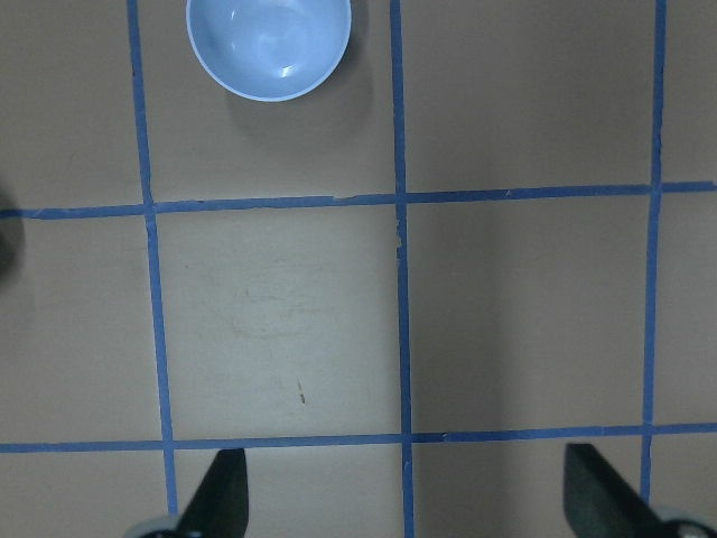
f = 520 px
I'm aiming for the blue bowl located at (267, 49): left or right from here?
Left
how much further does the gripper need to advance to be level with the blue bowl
34.5 centimetres
